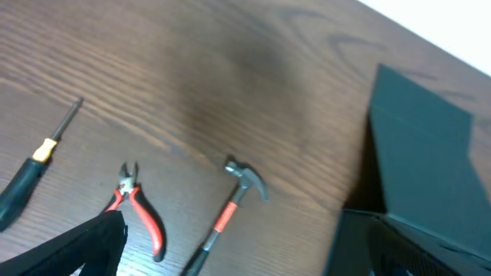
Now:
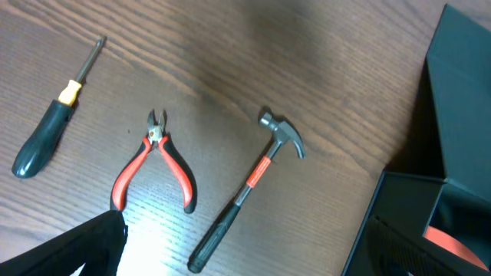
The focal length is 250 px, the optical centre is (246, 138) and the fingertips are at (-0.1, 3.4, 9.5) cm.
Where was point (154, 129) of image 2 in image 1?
[126, 180]
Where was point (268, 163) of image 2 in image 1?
[235, 208]
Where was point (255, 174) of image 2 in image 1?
[222, 219]
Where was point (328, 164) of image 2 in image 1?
[290, 205]
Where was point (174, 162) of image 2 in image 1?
[144, 212]
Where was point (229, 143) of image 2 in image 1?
[196, 190]
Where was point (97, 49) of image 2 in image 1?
[73, 109]
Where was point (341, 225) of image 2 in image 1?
[306, 263]
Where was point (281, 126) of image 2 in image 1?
[244, 172]
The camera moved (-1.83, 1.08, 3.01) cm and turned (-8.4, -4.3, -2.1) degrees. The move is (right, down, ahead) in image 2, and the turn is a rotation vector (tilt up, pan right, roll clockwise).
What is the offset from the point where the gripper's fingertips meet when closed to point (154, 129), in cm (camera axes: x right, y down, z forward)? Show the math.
In image 1: (126, 180)
Lens distortion: small
Without the rotation = (126, 180) rotated by (8.4, 4.3, 2.1) degrees = (149, 138)
Disparity in y = 138 − 129 = 9 px, too small to triangulate
Estimated depth ≈ 25.1 cm
Right of the camera = (x − centre x) × depth ÷ focal length = (154 − 246) × 25.1 ÷ 250 = -9.2 cm
Down from the camera = (y − centre y) × depth ÷ focal length = (129 − 138) × 25.1 ÷ 250 = -0.9 cm
Offset = (right, down, depth) − fingertips = (-9.2, -0.9, 25.1) − (-0.1, 3.4, 9.5) = (-9.1, -4.3, 15.6) cm
If I closed now, would that point be between the fingertips? no
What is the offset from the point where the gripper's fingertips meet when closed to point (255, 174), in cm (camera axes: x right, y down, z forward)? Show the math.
In image 1: (222, 219)
Lens distortion: small
Without the rotation = (222, 219) rotated by (8.4, 4.3, 2.1) degrees = (239, 179)
Disparity in x = 239 − 255 = -16 px
Pixels from centre = 239 − 246 = -7 px
Depth = (focal length × move right − pixels from centre × move ahead) ÷ disparity = (250 × (-1.83) − (-7) × 3.01) ÷ (-16) = (-457.5 − (-21.07)) ÷ (-16) = -436.43 ÷ (-16) = 27.3 cm
Right of the camera = (x − centre x) × depth ÷ focal length = (255 − 246) × 27.3 ÷ 250 = 1.0 cm
Down from the camera = (y − centre y) × depth ÷ focal length = (174 − 138) × 27.3 ÷ 250 = 3.9 cm
Offset = (right, down, depth) − fingertips = (1.0, 3.9, 27.3) − (-0.1, 3.4, 9.5) = (1.1, 0.5, 17.8) cm
If I closed now, would that point be between the fingertips? no
